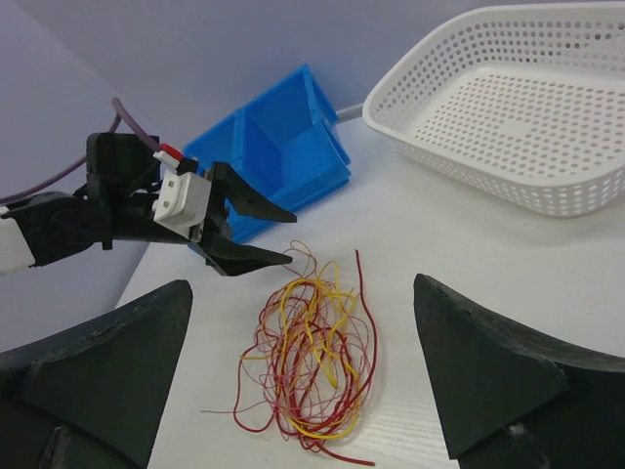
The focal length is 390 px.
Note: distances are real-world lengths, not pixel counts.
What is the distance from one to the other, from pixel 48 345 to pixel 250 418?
425 millimetres

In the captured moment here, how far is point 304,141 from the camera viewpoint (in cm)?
75.5

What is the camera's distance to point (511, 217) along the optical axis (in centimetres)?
42.6

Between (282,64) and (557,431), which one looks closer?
(557,431)

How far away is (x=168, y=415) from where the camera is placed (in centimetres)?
53.6

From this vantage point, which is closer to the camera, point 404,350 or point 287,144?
point 404,350

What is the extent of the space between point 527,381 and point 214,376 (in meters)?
0.52

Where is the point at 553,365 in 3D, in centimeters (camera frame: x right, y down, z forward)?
(4.1, 2.2, 6.5)

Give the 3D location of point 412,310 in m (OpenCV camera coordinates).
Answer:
(0.109, 0.081, 0.428)

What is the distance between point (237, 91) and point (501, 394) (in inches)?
31.64

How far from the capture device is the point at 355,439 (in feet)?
1.25

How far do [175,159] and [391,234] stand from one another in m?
0.29

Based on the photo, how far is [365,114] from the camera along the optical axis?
538 mm

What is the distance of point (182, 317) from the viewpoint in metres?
0.14

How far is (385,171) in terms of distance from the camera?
0.58 metres

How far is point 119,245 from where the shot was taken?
842 millimetres

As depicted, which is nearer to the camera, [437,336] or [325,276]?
[437,336]
